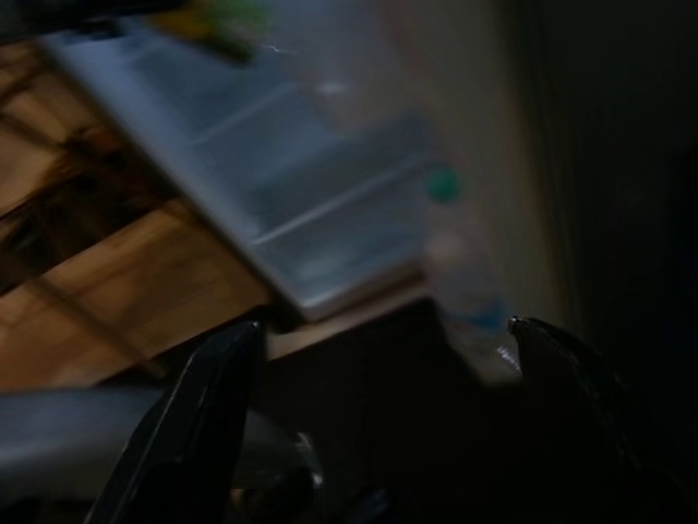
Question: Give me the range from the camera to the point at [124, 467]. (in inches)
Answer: The depth of the point at [124, 467] is 2.6in.

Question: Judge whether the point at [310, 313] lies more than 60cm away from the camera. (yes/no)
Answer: yes

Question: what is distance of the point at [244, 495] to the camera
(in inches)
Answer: The distance between the lens and the point at [244, 495] is 21.6in.

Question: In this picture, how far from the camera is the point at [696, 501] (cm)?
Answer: The point at [696, 501] has a depth from the camera of 6.1cm.

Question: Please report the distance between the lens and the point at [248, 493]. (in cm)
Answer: The point at [248, 493] lies at roughly 54.9cm from the camera.

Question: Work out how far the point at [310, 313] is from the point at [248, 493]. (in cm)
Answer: A straight line from the point at [310, 313] to the point at [248, 493] would be 53.1cm long.

